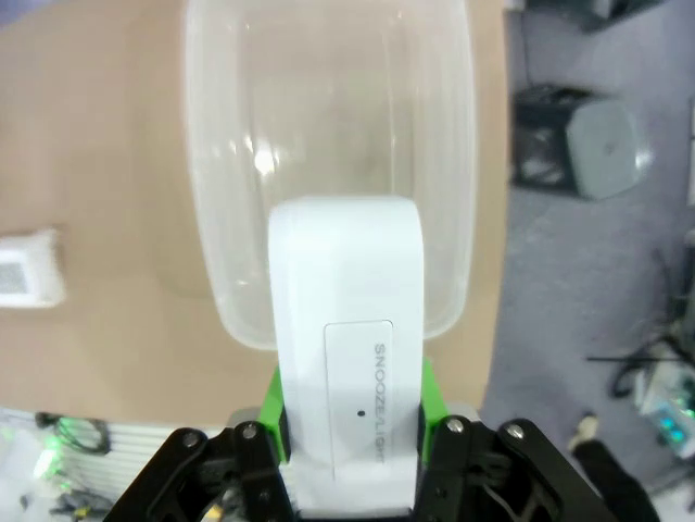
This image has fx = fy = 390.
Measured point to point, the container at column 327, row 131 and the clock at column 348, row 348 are 30 cm apart.
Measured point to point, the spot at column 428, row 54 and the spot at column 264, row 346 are 31 cm apart.
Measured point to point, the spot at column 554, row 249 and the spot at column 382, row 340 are 148 cm apart.
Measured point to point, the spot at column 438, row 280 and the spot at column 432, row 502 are 28 cm apart.
